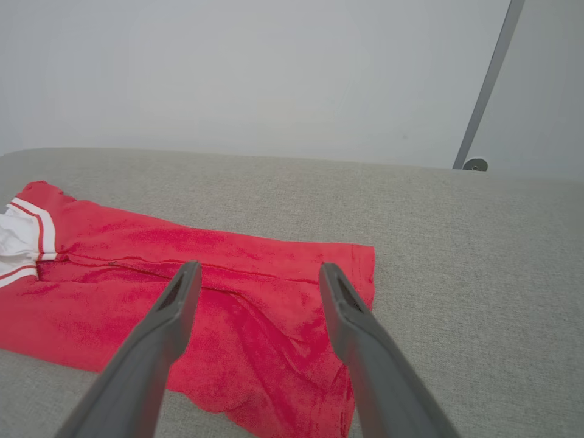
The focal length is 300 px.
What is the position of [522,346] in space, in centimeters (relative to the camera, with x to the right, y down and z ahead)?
(15.3, 8.5, 21.5)

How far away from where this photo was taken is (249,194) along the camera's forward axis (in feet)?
1.148

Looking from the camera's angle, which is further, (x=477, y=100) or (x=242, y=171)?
(x=477, y=100)

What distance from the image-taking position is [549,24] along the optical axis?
460 millimetres

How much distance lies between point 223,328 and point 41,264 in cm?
19.4

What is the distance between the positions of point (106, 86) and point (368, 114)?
1.809 ft

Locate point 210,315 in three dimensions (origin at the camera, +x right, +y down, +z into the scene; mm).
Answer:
(-60, 72, 217)

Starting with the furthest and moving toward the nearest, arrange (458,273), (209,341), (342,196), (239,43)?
(239,43) > (342,196) > (458,273) > (209,341)

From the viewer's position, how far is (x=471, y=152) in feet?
1.987

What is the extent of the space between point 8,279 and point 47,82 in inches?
23.72

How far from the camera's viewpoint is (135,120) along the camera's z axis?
2.112ft

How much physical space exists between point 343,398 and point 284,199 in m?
0.211

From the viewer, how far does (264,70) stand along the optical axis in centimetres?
55.3

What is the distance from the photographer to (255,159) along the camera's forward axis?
0.424 metres

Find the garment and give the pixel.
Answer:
(160, 279)

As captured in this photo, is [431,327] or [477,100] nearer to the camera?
[431,327]

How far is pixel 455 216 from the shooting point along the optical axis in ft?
1.045

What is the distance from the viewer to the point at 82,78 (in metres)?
0.596
